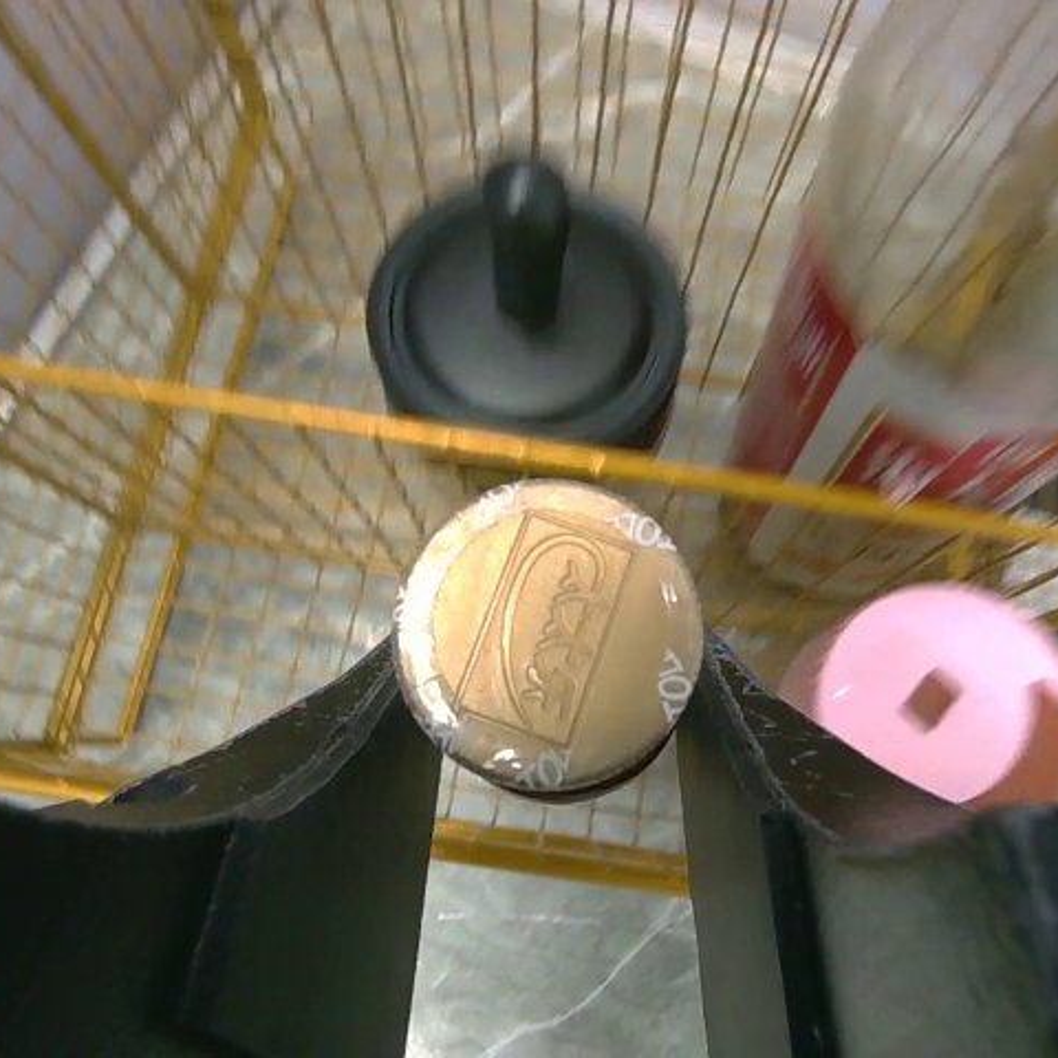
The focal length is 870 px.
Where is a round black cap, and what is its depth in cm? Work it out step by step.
Location: (525, 307)
Edges: (376, 272), (683, 321)
Size in pixels = √((683 - 376)² + (321 - 272)²) = 311 px
True size ≈ 5.9 cm
Distance from the camera = focal length × true size / size in pixels = 870 × 5.9 / 311 = 16.5 cm
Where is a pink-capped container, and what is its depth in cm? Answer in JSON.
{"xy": [942, 682], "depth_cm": 14.9}
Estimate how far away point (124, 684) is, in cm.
28.1
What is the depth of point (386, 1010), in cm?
10.5
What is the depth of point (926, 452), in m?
0.135
